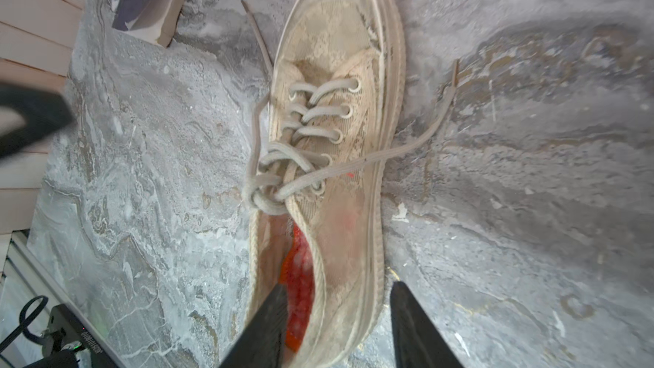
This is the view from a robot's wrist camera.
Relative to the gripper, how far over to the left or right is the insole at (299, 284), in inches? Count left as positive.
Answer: +0.9
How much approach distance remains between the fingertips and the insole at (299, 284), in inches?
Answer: 1.3
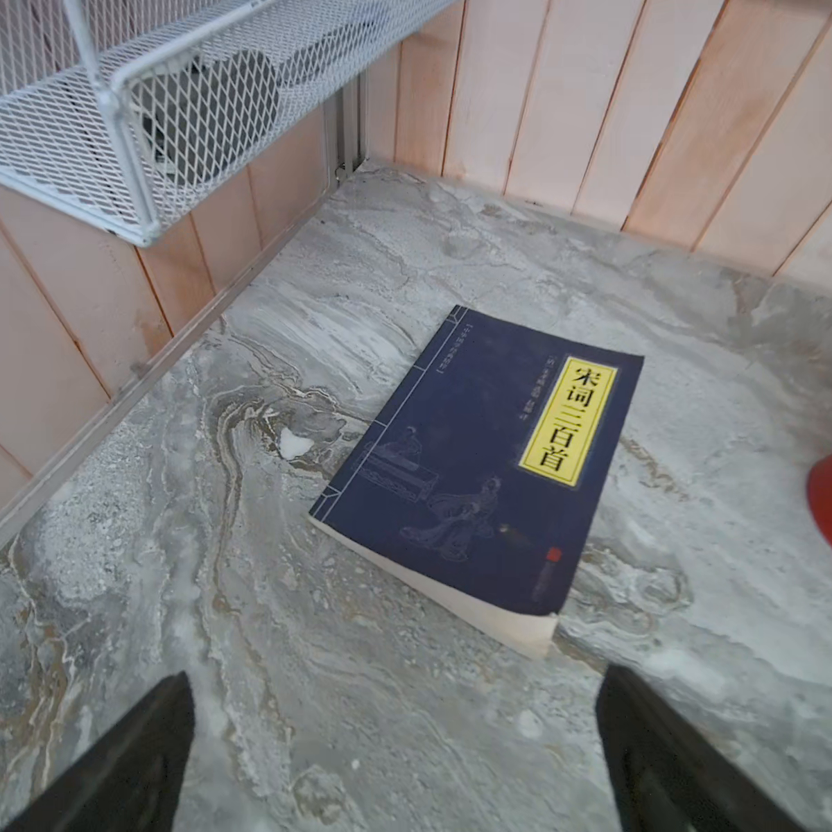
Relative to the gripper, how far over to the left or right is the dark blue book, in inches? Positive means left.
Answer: -1.9
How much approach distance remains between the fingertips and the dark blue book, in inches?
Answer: 6.0
